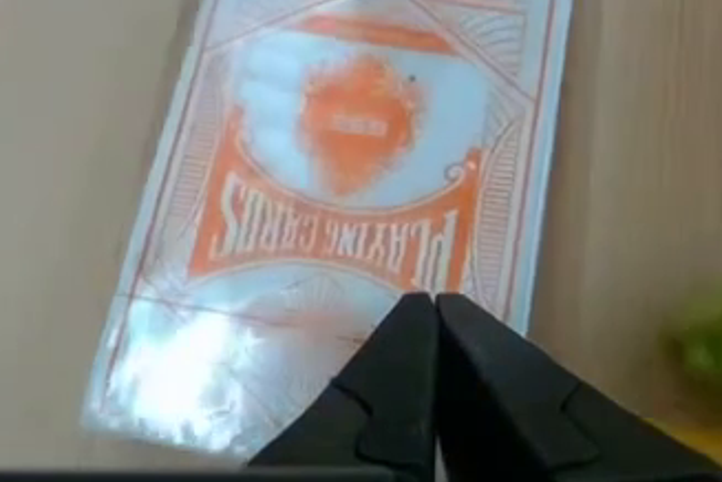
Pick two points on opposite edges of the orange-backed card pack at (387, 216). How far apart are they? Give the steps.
Real size ≈ 7.5 cm
Edges: (146, 181), (537, 238)
Size in pixels = √((537 - 146)² + (238 - 181)²) = 395 px
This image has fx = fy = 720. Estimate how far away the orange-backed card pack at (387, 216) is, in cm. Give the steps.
Depth = focal length · real size / size in pixels = 720 · 7.5 / 395 = 13.7 cm
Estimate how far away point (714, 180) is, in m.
0.133
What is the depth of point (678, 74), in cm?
13.9
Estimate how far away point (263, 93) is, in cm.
14.2
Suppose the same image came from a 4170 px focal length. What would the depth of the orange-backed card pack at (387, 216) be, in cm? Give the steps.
Depth = focal length · real size / size in pixels = 4170 · 7.5 / 395 = 79.2 cm
